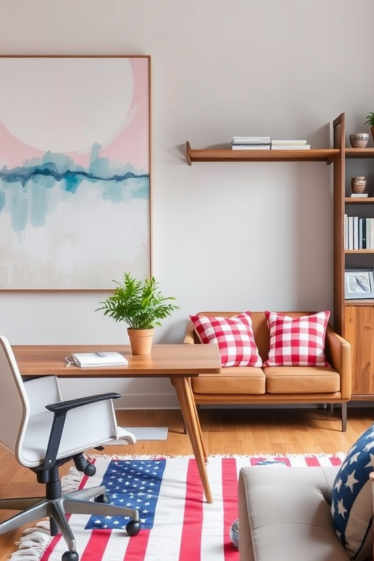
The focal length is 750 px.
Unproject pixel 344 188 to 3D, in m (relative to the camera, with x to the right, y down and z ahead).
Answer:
(1.07, -0.62, 5.06)

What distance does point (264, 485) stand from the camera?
201 centimetres

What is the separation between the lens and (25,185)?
5.29 meters

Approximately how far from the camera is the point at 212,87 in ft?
17.5

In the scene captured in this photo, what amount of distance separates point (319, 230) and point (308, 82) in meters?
1.06

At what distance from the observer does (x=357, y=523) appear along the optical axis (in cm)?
169

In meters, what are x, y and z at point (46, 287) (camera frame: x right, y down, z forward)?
(-0.99, 0.05, 5.34)

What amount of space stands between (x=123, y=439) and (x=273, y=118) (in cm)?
292

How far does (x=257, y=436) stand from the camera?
4.73m

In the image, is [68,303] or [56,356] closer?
[56,356]

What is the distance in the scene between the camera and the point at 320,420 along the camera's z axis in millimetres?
5104

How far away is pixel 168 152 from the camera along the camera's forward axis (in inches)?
211

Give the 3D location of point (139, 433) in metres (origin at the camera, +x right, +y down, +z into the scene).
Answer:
(-0.31, 0.98, 4.78)

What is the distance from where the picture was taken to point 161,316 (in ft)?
12.4

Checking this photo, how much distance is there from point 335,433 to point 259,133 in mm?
2157

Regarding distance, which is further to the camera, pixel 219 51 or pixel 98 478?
pixel 219 51

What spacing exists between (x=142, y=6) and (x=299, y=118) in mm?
1352

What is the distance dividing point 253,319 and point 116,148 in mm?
1541

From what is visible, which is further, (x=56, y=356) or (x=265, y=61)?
(x=265, y=61)

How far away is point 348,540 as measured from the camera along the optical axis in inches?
66.9

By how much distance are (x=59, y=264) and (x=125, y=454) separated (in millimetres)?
1584
